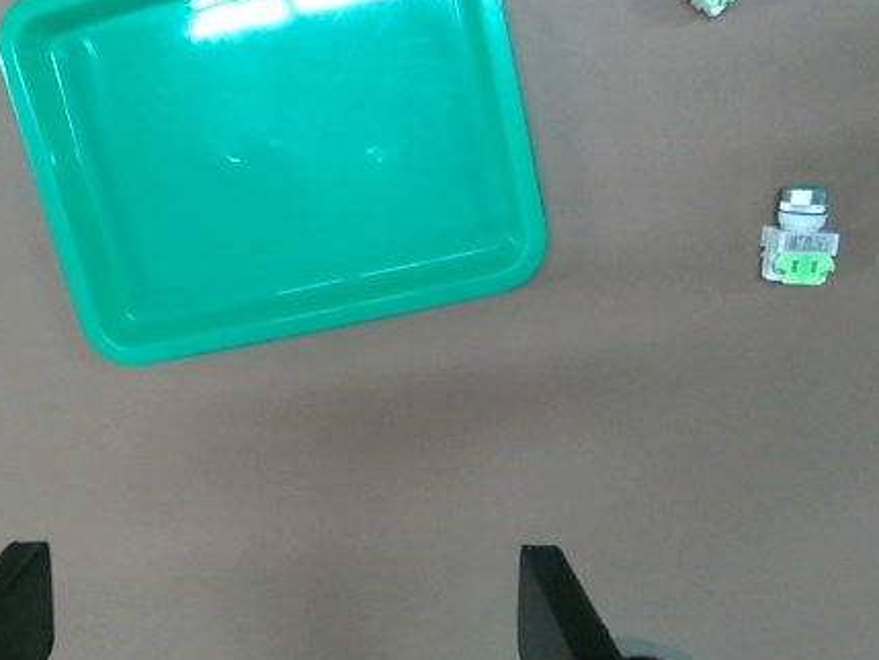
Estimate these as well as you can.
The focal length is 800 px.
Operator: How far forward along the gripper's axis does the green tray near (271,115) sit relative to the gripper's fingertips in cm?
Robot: 40.5cm
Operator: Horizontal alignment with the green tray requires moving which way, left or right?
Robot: left
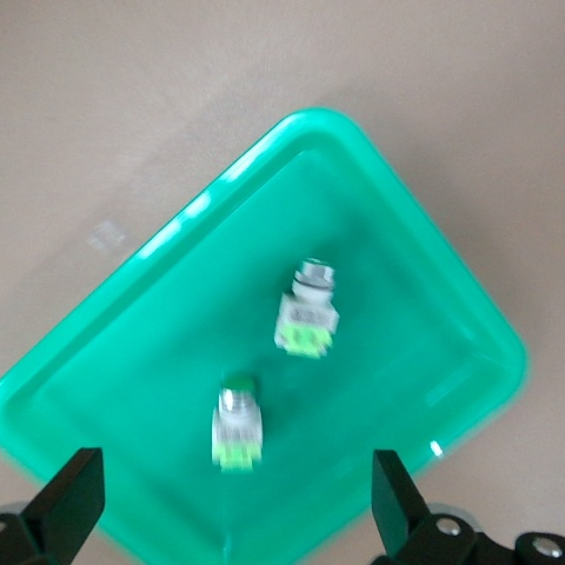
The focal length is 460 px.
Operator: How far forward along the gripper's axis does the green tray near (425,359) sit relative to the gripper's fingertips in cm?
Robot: 20.5cm
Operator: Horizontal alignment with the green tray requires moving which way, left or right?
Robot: right
